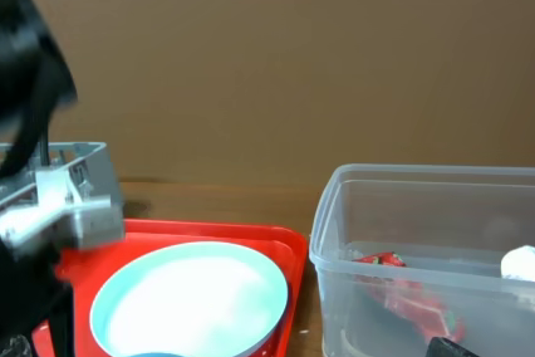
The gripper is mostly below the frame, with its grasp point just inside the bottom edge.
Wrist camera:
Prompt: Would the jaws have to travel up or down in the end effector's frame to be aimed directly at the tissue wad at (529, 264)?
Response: down

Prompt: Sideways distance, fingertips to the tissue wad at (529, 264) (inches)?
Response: right by 10.0 inches

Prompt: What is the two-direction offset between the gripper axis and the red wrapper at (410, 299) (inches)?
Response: right by 4.5 inches; down by 3.5 inches

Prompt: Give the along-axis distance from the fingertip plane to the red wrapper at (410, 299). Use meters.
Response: around 0.139 meters

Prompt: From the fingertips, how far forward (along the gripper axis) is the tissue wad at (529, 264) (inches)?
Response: around 8.7 inches

